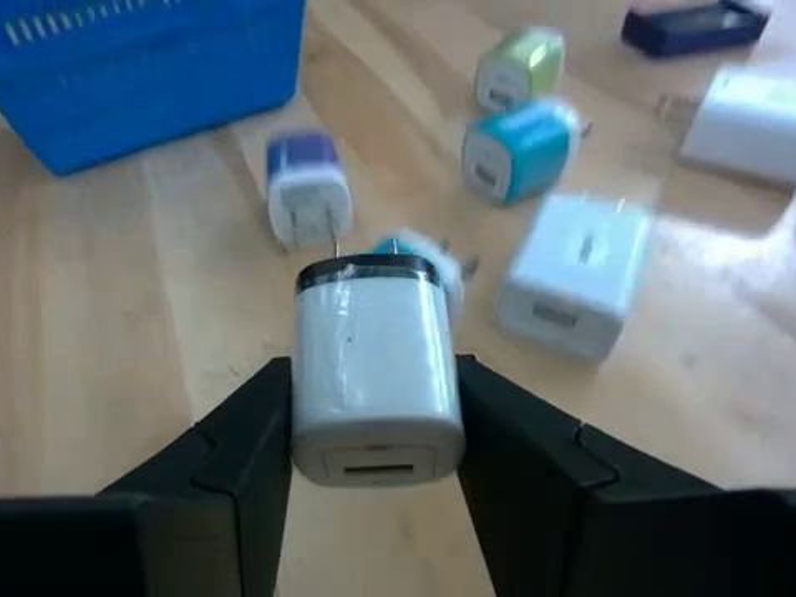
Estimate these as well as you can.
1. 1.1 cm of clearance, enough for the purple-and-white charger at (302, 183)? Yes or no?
No
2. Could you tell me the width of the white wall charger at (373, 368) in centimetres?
About 2.8 cm
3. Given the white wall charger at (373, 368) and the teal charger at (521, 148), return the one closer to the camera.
The white wall charger
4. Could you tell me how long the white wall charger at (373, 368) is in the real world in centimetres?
About 4.4 cm
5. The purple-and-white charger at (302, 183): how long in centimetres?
About 4.4 cm
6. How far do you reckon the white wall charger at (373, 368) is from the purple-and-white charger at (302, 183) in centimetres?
About 11.1 cm
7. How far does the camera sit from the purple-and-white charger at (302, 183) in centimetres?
About 18.7 cm
